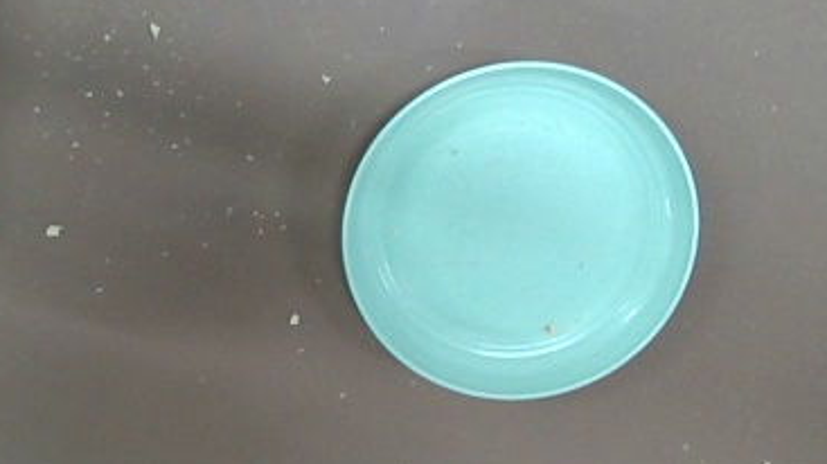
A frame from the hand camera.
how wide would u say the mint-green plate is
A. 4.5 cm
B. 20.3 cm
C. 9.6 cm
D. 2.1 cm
B.
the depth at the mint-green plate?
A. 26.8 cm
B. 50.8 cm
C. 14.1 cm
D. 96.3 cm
B.
